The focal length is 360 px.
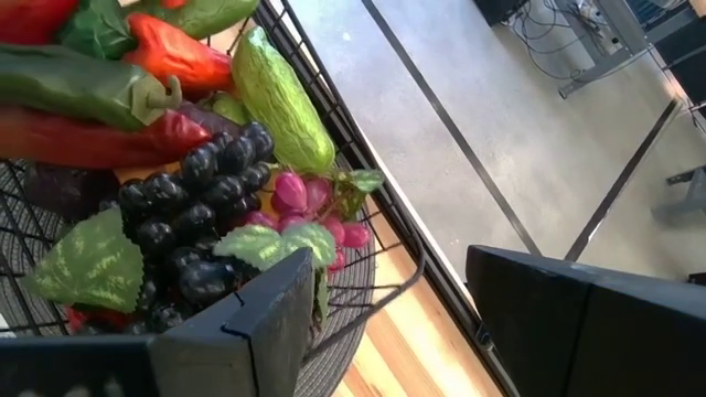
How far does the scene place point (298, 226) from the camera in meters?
0.18

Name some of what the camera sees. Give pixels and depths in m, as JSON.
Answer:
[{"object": "green cucumber", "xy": [280, 99], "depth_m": 0.253}]

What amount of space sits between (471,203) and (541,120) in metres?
1.11

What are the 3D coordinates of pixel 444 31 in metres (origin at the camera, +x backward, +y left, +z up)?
(-2.238, -0.527, 1.061)

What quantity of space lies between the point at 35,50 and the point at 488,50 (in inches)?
104.79

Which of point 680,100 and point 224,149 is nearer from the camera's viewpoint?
point 224,149

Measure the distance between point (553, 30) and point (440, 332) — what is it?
3.48 meters

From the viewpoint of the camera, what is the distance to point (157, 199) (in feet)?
0.59

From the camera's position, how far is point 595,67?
2.81m

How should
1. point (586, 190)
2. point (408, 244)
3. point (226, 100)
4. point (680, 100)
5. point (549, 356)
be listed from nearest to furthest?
point (549, 356) < point (226, 100) < point (408, 244) < point (586, 190) < point (680, 100)

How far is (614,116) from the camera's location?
3.16 meters

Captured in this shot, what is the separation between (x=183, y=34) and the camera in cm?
23.9

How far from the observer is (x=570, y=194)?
7.790 ft

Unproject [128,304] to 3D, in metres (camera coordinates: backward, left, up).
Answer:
(-0.171, 0.112, -0.051)

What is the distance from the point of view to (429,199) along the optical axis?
5.531ft

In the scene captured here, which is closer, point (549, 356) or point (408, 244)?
point (549, 356)

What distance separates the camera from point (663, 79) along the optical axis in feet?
13.58

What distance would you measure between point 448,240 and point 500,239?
0.38 m
